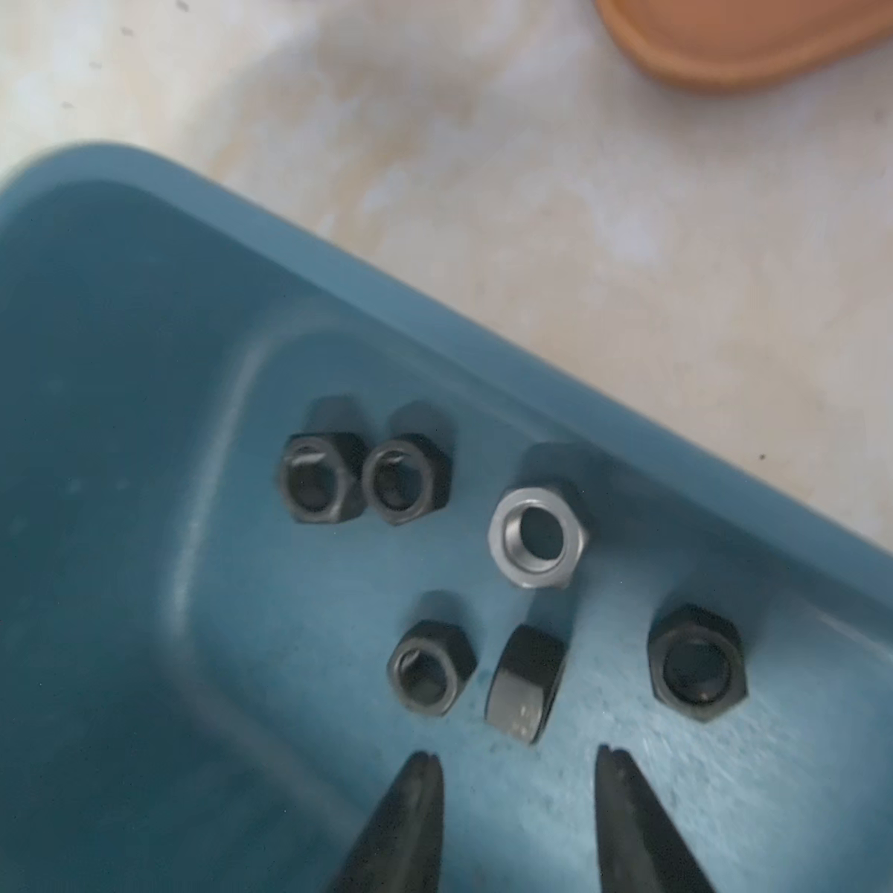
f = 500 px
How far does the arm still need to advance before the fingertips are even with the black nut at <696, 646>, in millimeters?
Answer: 26
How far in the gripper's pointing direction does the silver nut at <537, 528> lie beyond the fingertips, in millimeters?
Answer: 48
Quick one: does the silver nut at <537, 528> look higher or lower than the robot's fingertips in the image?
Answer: higher
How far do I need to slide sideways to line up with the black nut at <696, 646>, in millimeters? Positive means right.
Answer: 41
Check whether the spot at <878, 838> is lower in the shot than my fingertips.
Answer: yes
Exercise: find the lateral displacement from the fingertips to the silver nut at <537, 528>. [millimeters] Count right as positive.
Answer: 4
